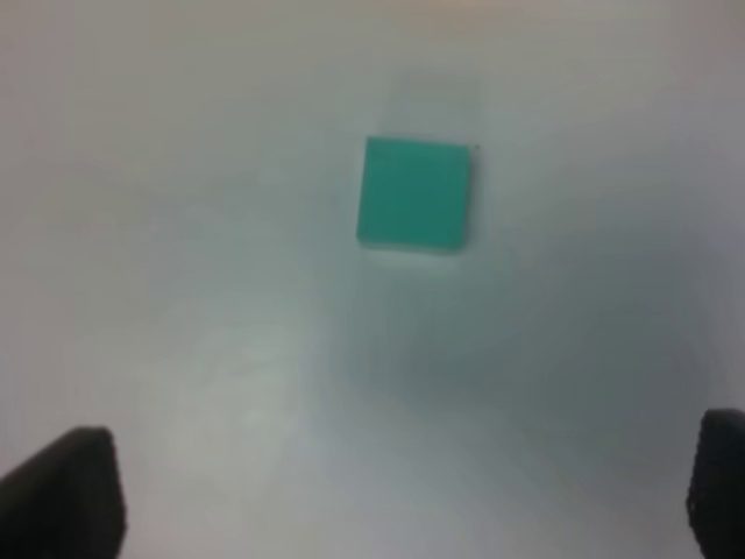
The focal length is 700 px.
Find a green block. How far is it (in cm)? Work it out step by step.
Location: (414, 181)
Endpoints: (362, 189), (466, 199)
Apparent size = √((466 − 362)² + (199 − 189)²) = 104 px
True size ≈ 4.1 cm
Depth = focal length × true size ÷ apparent size = 700 × 4.1 ÷ 104 = 27.6 cm
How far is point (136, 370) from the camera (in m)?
0.305
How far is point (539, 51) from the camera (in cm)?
31.3
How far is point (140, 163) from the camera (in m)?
0.317
